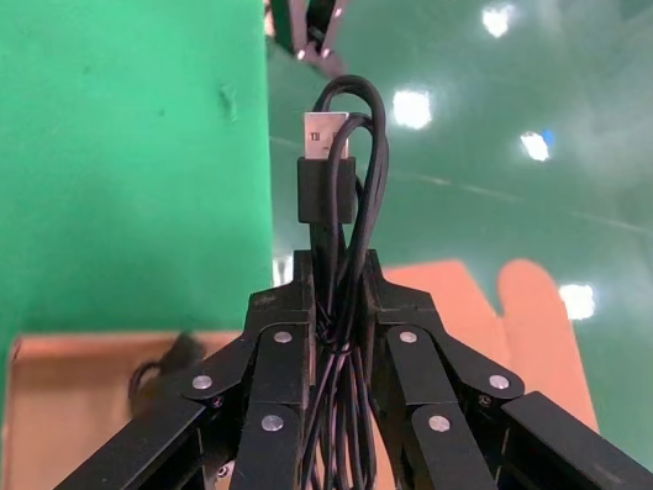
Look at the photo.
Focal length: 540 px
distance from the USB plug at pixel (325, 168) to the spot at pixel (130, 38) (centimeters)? 45.7cm
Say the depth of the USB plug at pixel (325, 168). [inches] 5.7in
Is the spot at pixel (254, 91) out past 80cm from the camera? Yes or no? no
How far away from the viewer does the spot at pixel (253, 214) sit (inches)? 21.7in
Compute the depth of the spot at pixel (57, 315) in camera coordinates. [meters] 0.399m
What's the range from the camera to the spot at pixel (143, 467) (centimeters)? 7.8cm
